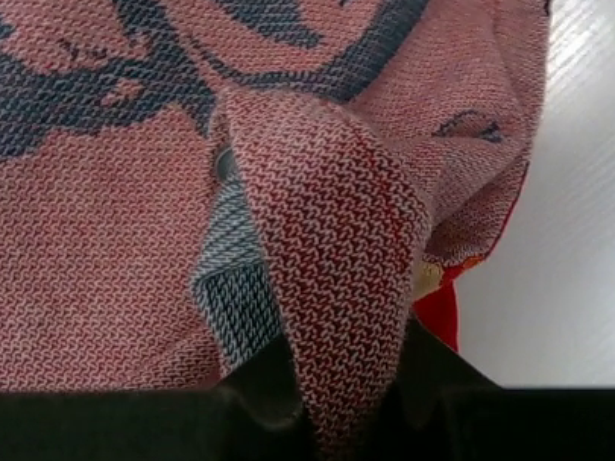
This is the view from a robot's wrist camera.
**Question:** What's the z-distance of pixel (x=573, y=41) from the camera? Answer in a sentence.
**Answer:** Pixel (x=573, y=41) has a depth from the camera of 25.6 cm.

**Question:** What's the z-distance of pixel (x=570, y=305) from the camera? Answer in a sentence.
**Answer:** Pixel (x=570, y=305) has a depth from the camera of 27.3 cm.

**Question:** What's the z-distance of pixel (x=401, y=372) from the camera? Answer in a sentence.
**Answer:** Pixel (x=401, y=372) has a depth from the camera of 8.6 cm.

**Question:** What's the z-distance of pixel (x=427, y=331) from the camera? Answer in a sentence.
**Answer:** Pixel (x=427, y=331) has a depth from the camera of 10.3 cm.

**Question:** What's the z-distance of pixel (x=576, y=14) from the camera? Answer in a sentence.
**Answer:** Pixel (x=576, y=14) has a depth from the camera of 25.4 cm.

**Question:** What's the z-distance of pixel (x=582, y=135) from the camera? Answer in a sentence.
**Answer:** Pixel (x=582, y=135) has a depth from the camera of 26.0 cm.

